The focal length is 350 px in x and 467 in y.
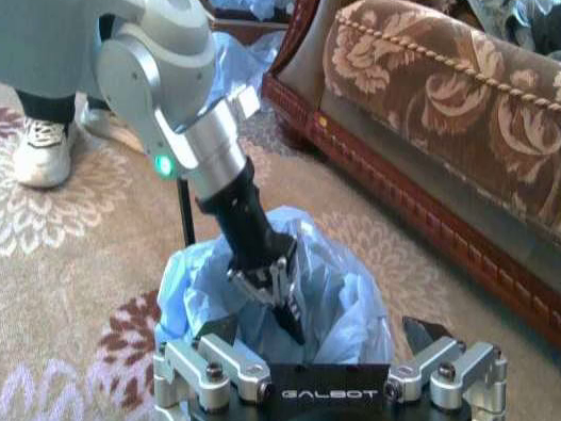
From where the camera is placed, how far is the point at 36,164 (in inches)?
33.55

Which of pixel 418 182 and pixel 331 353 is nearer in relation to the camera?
pixel 331 353

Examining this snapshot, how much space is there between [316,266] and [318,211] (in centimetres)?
59.3

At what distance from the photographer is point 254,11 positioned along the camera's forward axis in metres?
1.599

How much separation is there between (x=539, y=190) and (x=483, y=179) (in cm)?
10.0

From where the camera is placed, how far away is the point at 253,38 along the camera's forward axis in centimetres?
168.3

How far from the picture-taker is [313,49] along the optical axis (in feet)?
3.576

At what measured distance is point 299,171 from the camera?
47.21 inches

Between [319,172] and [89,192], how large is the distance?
2.287ft

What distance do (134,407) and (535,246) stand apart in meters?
0.830

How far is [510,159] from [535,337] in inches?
15.98

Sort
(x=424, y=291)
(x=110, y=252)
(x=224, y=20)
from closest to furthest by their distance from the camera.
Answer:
(x=110, y=252) → (x=424, y=291) → (x=224, y=20)

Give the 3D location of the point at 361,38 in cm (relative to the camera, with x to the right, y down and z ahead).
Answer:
(20.9, -33.0, 87.9)

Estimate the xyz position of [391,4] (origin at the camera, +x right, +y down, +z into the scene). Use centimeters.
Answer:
(28.4, -39.4, 86.8)

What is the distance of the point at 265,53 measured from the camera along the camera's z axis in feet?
5.186

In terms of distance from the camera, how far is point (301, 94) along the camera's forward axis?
1.159 metres

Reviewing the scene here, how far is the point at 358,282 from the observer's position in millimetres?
440

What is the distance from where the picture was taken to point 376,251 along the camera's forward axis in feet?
3.191

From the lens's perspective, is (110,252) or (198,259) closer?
(198,259)

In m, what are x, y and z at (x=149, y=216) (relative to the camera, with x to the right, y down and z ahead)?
(-0.329, 0.012, 0.892)

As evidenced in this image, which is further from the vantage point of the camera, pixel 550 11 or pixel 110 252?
pixel 550 11

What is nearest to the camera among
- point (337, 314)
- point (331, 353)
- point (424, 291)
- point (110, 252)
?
point (331, 353)

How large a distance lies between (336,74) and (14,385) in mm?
839
